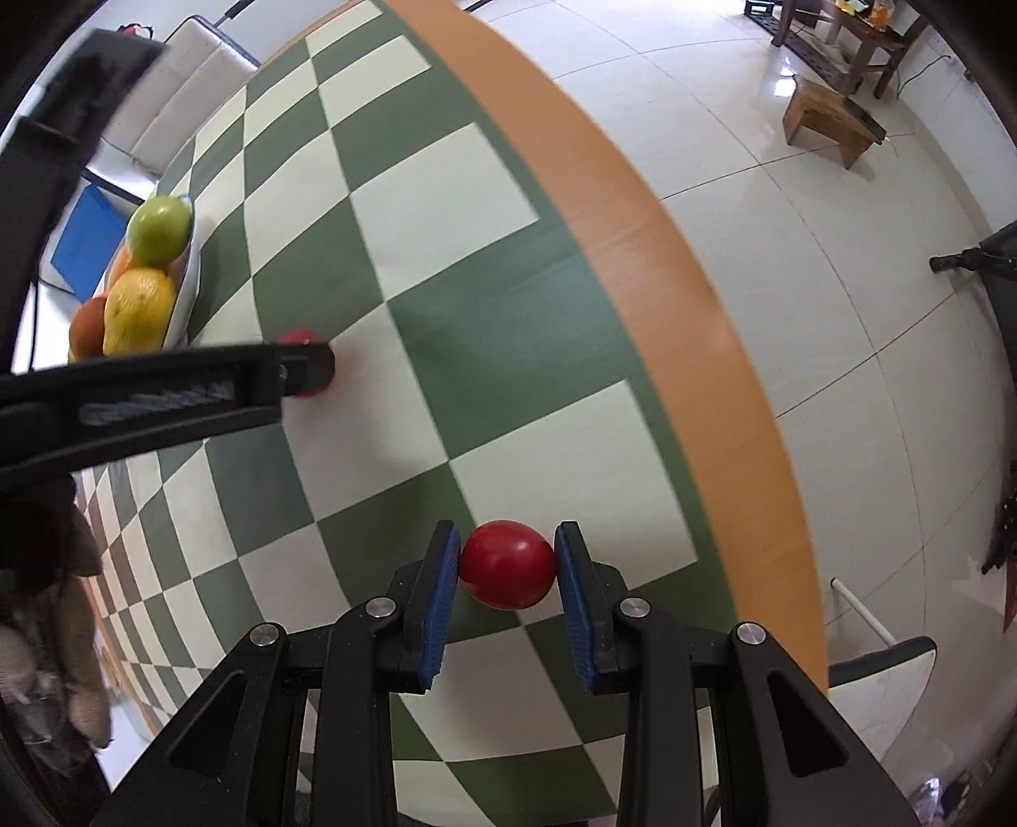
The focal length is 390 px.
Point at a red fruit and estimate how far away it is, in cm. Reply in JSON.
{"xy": [507, 563], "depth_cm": 11.1}
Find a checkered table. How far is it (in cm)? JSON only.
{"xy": [445, 191], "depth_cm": 15.6}
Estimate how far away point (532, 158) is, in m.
0.15
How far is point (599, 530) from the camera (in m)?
0.14
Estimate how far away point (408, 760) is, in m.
0.16
